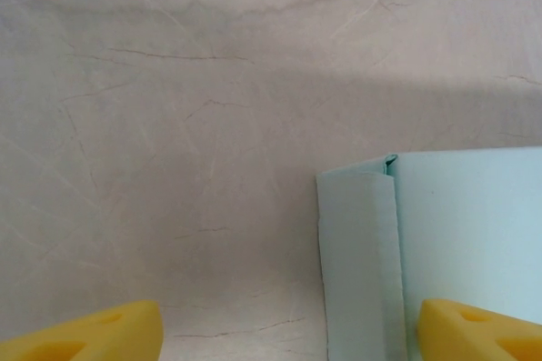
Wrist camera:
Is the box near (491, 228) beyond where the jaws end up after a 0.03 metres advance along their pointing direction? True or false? false
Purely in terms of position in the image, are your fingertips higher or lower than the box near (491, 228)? lower
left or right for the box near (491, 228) right
